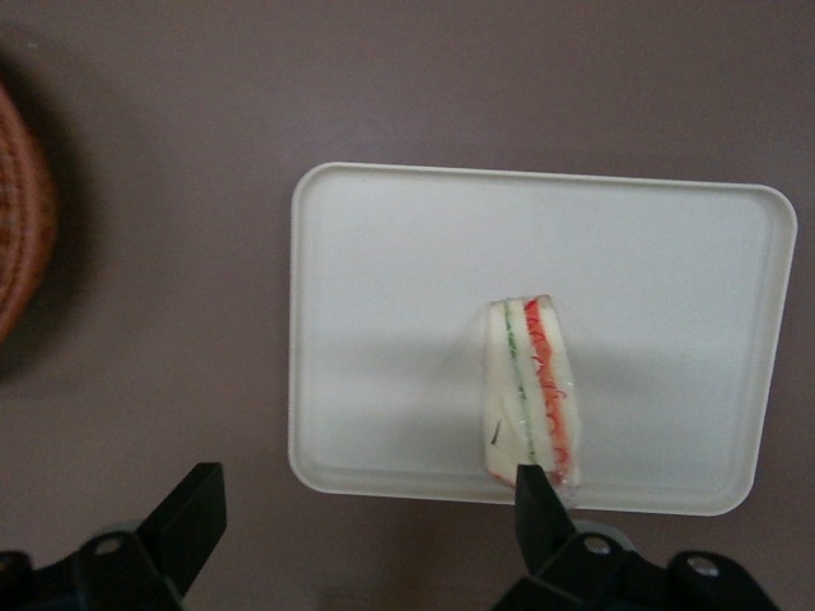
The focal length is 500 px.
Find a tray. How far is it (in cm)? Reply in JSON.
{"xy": [383, 318], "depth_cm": 39.6}
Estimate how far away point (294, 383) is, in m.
0.405
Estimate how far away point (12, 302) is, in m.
0.344
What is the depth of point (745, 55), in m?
0.359
